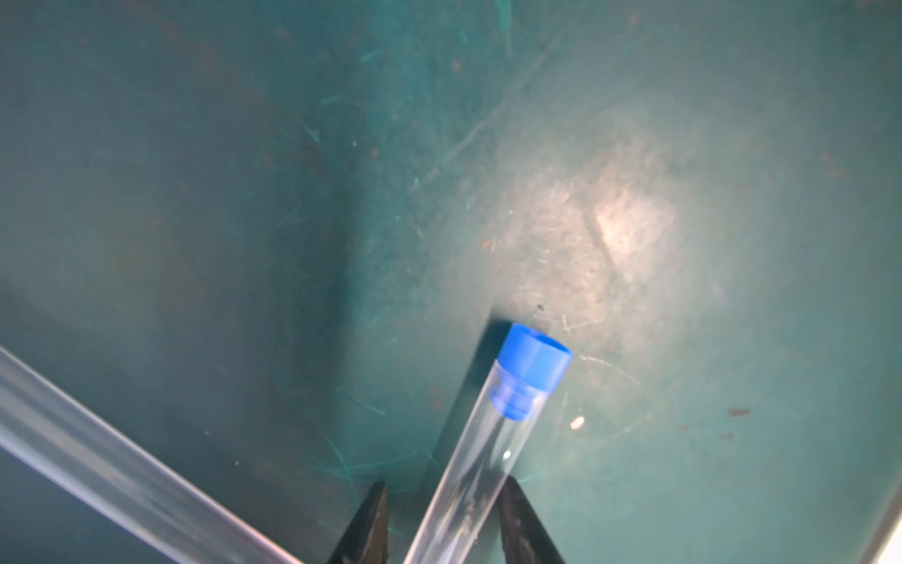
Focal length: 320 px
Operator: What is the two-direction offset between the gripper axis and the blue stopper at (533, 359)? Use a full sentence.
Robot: To point right at the blue stopper at (533, 359), I need to shift 21 millimeters right and 40 millimeters up.
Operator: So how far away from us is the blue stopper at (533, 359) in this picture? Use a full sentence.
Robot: The range from the camera to the blue stopper at (533, 359) is 78 millimeters.
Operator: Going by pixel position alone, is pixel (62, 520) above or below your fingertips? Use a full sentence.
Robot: Pixel (62, 520) appears below the fingertips in the picture.
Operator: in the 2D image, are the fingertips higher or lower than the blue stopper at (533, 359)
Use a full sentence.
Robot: In the 2D image, the fingertips appear lower than the blue stopper at (533, 359).
